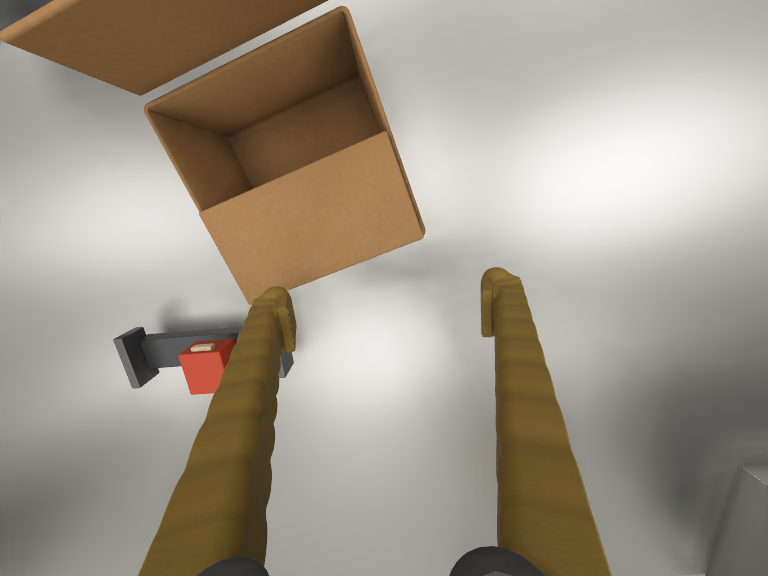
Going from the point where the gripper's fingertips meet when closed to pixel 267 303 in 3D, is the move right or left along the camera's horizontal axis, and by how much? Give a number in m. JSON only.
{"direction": "left", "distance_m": 0.082}

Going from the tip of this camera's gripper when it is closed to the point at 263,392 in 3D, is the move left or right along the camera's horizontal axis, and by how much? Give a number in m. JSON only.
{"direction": "left", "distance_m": 0.048}

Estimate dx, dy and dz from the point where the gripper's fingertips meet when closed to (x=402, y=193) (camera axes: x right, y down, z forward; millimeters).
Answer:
(14, -88, 14)

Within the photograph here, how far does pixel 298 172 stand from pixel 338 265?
82 millimetres

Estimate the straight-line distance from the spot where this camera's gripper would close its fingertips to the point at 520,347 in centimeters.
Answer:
12.4

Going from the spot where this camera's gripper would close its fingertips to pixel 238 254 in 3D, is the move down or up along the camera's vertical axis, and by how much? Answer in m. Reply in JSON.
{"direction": "up", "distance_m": 0.040}

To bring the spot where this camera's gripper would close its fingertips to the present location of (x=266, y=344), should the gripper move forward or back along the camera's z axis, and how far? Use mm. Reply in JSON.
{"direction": "back", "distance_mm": 83}

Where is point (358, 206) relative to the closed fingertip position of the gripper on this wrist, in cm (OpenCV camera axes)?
(-2.3, -7.8, 1.8)

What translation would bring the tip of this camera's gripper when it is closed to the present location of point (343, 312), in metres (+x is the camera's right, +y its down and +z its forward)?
(-0.059, 0.024, 0.196)

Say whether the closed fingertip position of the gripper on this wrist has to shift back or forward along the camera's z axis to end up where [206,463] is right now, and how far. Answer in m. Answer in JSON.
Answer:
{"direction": "back", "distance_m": 0.152}

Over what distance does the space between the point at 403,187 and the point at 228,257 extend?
0.164 meters

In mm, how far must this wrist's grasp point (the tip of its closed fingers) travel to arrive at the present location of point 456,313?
220

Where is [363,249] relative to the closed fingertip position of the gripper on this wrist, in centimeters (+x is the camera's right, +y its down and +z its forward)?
(-1.9, -4.4, 2.8)

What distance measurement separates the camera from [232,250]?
0.866ft

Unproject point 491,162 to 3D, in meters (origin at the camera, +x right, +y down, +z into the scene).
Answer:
(0.131, -0.153, 0.368)

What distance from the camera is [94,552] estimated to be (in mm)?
589

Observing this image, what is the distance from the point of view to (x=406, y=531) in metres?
0.558

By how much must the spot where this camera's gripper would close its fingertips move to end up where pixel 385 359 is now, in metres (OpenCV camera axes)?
(0.001, 0.097, 0.218)

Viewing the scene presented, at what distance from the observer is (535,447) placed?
76mm

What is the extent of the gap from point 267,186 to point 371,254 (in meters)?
0.102
